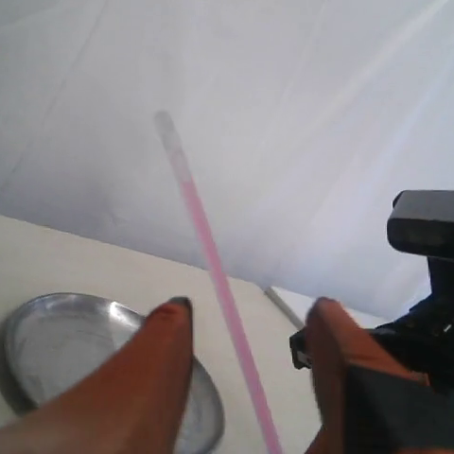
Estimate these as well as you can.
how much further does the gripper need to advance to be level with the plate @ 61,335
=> 0.312 meters.
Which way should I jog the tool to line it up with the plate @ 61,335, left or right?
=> Left.
